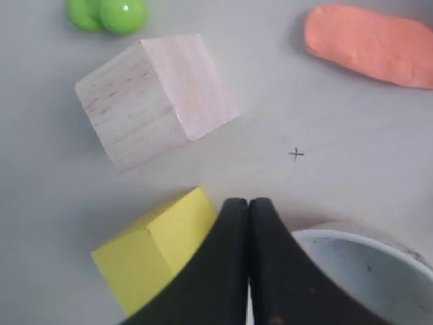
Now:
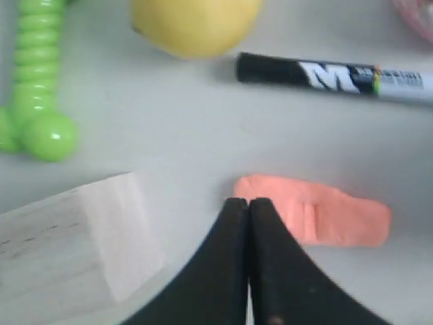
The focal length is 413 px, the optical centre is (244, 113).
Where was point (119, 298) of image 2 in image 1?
[194, 137]
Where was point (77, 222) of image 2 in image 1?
[146, 71]
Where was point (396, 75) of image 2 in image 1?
out of view
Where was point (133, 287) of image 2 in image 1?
[208, 132]
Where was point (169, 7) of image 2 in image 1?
out of view
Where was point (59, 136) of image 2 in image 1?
[128, 7]
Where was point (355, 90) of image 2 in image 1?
out of view
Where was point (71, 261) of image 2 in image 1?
[148, 108]
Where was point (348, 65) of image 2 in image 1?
out of view
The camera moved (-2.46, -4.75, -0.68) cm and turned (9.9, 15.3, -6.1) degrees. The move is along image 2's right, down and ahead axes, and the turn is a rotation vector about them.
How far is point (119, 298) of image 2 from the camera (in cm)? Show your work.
Match in image 1: (194, 137)
Lens distortion: small
Corrected for the turn = (194, 137) rotated by (-9.9, -15.3, 6.1) degrees = (66, 203)
Shift in y = 203 − 298 = -95 px
Pixels from centre = 203 − 113 = 90 px
Depth = (focal length × move down − pixels from centre × move ahead) ÷ shift = (413 × (-4.75) − 90 × (-0.68)) ÷ (-95) = (-1961.75 − (-61.2)) ÷ (-95) = -1900.55 ÷ (-95) = 20.0 cm
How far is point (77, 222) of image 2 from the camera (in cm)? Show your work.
Match in image 1: (146, 71)
Lens distortion: small
Corrected for the turn = (146, 71) rotated by (-9.9, -15.3, 6.1) degrees = (21, 125)
Shift in y = 125 − 222 = -97 px
Pixels from centre = 125 − 113 = 12 px
Depth = (focal length × move down − pixels from centre × move ahead) ÷ shift = (413 × (-4.75) − 12 × (-0.68)) ÷ (-97) = (-1961.75 − (-8.16)) ÷ (-97) = -1953.59 ÷ (-97) = 20.1 cm
